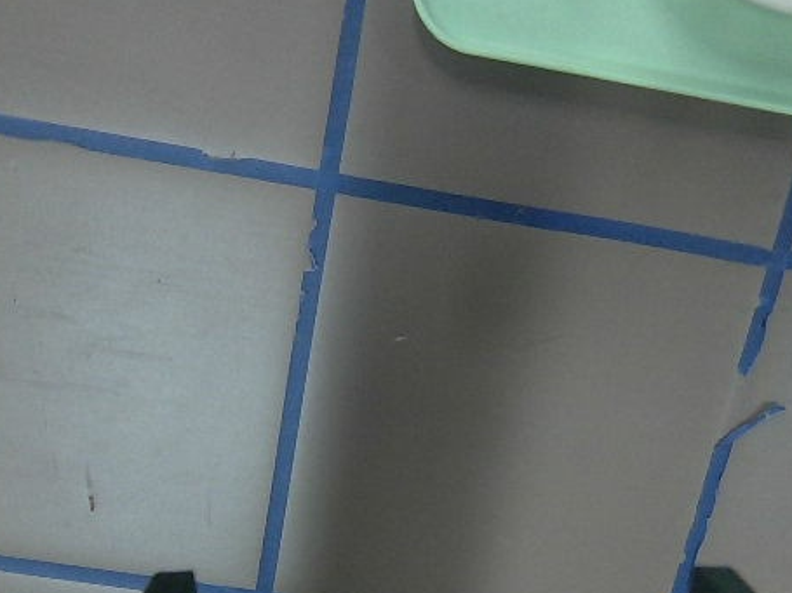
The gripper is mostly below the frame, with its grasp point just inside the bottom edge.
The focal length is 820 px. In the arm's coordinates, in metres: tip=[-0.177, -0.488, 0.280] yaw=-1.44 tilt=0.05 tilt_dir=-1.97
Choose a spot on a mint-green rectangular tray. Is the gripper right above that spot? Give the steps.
Mint-green rectangular tray: pixel (674, 35)
Spot straight below the gripper: (391, 346)
Error right in the picture ≈ 0.138 m
Error up in the picture ≈ 0.149 m
Picture right, in the arm's axes = (cos(yaw), sin(yaw)) = (cos(-1.44), sin(-1.44)) = (0.130, -0.991)
Picture up, in the arm's axes = (-sin(yaw), cos(yaw)) = (0.991, 0.130)
Move = error right * picture right + error up * picture up = 0.138 * (0.130, -0.991) + 0.149 * (0.991, 0.130) = (0.166, -0.117) m
Target = tip + move = (-0.177, -0.488) + (0.166, -0.117) = (-0.011, -0.605) m
Length of the move = sqrt(0.166^2 + (-0.117)^2) = 0.203 m
Lined up (within 0.02 m)? 0.203 >= 0.02, so no
